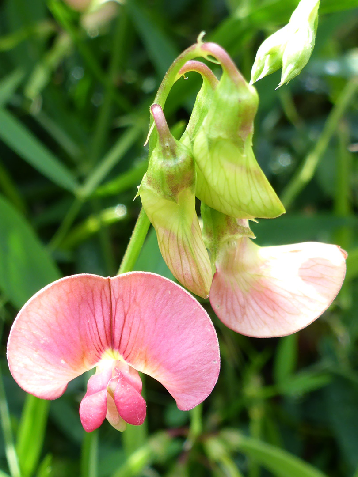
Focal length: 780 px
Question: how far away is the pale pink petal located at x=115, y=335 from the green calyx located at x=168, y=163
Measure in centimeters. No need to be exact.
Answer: Approximately 2 centimeters.

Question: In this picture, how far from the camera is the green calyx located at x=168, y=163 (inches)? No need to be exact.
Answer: Approximately 3 inches.

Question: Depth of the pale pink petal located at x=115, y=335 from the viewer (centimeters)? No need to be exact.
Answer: Approximately 8 centimeters.

